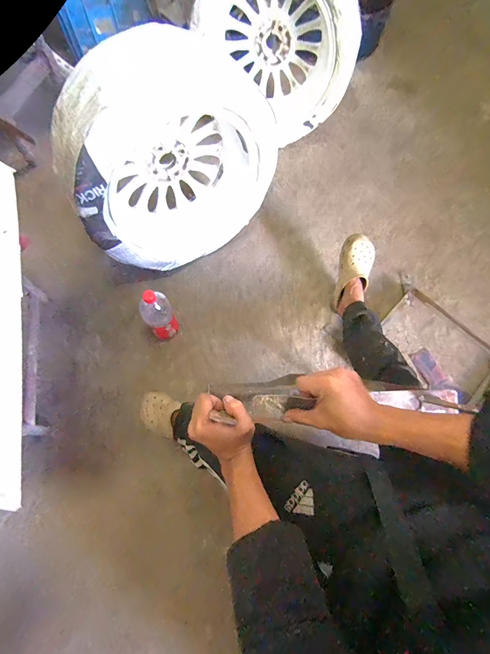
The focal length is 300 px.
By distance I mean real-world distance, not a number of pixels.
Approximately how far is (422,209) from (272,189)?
0.624m

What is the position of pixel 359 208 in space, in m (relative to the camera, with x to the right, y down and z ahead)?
(0.467, -0.484, 1.227)

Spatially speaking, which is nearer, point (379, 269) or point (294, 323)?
point (294, 323)

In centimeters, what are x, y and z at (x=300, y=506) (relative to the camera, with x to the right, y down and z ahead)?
(7.0, 22.9, 38.1)

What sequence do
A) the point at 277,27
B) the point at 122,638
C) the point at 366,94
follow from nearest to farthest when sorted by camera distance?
the point at 122,638
the point at 277,27
the point at 366,94

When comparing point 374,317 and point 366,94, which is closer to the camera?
point 374,317

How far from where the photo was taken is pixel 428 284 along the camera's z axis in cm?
113.4

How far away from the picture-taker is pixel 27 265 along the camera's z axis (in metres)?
0.972

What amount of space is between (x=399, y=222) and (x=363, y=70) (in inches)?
40.56

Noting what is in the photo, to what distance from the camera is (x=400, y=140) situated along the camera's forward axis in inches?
55.88

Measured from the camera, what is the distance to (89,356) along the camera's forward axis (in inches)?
38.89

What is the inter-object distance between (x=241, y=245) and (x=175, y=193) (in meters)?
0.292

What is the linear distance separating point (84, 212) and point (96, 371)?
497 mm

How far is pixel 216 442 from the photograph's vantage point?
37.5 cm

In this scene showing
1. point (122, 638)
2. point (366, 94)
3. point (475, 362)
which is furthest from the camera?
point (366, 94)

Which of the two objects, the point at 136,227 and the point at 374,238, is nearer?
the point at 136,227

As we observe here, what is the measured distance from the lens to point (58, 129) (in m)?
0.663

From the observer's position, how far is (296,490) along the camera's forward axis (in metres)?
0.390

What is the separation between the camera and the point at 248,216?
42.90 inches

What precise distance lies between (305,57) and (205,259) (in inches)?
37.68

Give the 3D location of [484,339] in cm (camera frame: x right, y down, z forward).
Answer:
(87.0, 4.4, 108.5)

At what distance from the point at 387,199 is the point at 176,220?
89.0cm

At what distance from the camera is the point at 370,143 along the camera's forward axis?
4.787ft
